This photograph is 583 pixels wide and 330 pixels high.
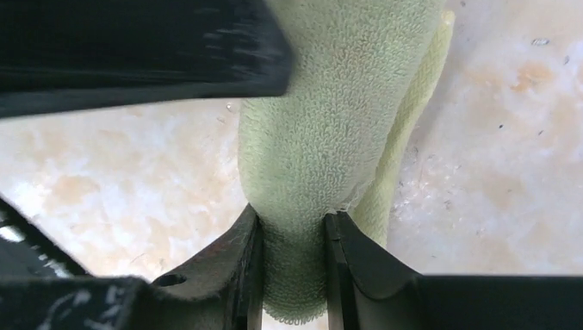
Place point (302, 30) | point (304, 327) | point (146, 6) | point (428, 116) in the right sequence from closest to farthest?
point (146, 6), point (302, 30), point (428, 116), point (304, 327)

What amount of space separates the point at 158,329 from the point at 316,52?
0.082 meters

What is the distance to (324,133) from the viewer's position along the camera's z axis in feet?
0.358

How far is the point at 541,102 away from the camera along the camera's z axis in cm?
14.8

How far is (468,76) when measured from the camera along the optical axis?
150 mm

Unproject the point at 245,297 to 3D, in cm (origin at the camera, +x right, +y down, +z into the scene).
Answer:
(-1.0, 2.8, 8.1)

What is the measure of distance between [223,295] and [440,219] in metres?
0.128

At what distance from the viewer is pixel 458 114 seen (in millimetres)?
154

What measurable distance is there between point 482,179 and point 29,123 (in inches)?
8.25

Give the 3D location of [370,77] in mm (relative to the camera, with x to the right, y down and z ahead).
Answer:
(23, -26, 108)

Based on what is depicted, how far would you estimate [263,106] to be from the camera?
118mm

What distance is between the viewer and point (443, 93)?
153mm

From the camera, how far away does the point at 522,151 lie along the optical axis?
0.153 m

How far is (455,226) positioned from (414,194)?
0.024m

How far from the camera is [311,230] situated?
120 millimetres

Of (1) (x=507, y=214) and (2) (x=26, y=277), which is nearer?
(1) (x=507, y=214)

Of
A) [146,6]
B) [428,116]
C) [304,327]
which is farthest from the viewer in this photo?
[304,327]

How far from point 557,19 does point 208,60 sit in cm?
14.3

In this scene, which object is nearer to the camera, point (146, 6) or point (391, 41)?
point (146, 6)

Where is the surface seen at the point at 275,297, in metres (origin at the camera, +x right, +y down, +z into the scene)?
(-0.005, 0.044, 0.124)

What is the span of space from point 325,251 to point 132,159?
0.107 m

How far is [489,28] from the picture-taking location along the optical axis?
5.70 inches

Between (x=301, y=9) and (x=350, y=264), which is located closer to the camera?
(x=350, y=264)
